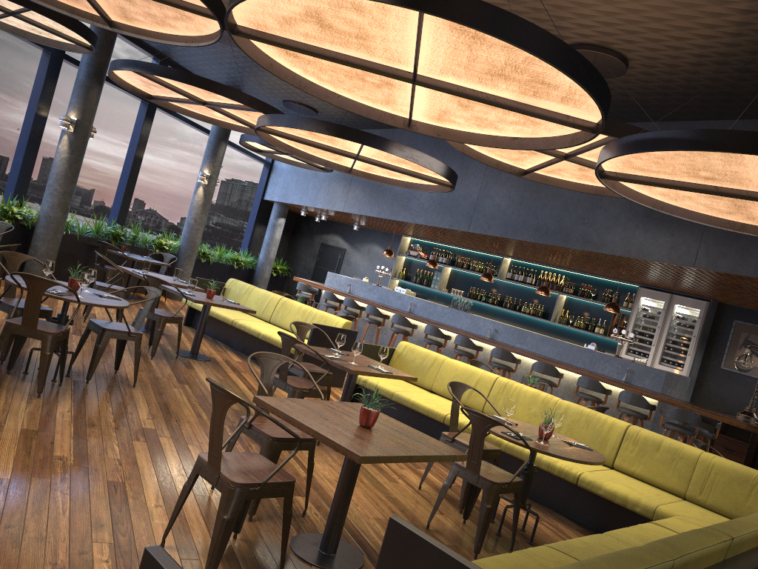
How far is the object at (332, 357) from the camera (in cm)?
610.1
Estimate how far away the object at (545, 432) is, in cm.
474.7
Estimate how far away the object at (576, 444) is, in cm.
507.5
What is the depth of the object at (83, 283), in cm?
551.2
